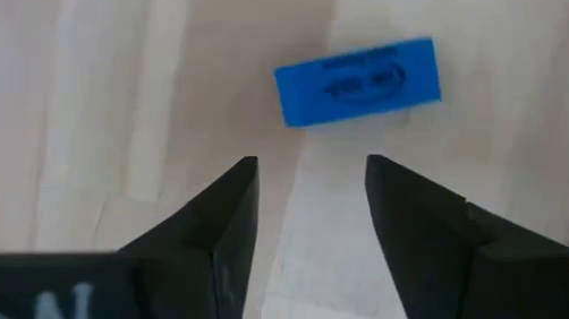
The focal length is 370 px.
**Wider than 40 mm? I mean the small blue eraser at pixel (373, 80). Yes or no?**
no

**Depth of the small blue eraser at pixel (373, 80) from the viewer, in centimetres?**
11.3

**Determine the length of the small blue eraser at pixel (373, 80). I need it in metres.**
0.049

